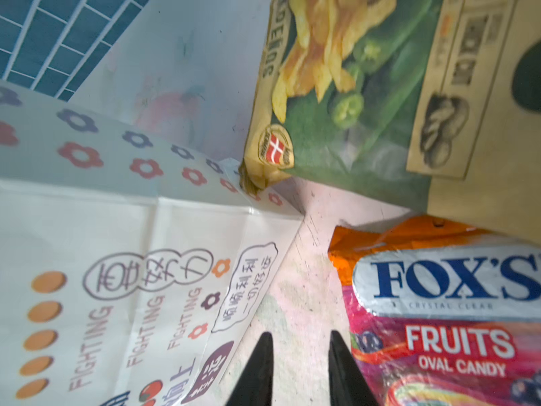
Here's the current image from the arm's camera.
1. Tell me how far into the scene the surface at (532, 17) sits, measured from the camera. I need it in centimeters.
Close to 6.3 cm.
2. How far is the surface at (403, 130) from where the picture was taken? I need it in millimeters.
Around 85 mm.
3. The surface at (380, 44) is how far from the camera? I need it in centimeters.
9.2 cm.
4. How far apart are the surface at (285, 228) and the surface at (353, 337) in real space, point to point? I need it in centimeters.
Roughly 8.3 cm in a straight line.
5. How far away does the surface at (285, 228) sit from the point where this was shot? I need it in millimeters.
About 177 mm from the camera.
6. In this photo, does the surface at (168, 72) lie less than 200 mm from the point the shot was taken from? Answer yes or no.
no
